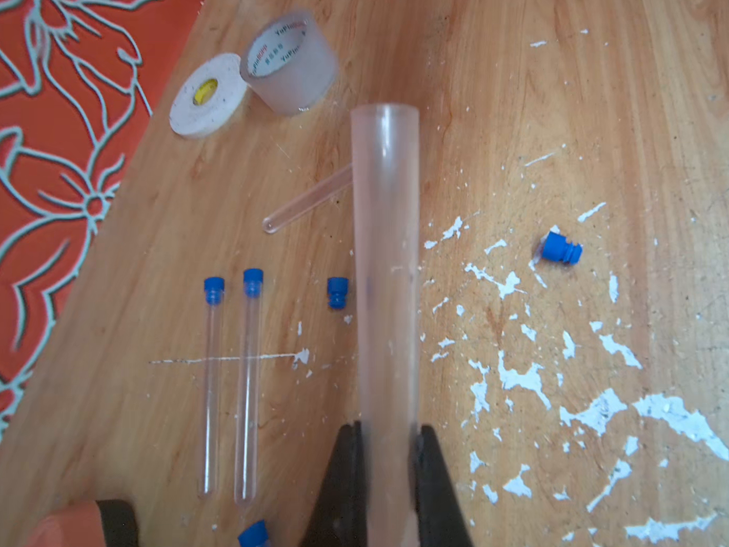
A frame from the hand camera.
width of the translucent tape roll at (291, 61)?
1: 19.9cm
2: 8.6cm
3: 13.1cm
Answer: 2
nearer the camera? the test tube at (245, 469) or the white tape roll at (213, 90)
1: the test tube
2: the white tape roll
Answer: 1
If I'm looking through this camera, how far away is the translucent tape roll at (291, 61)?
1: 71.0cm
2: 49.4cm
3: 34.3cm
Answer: 3
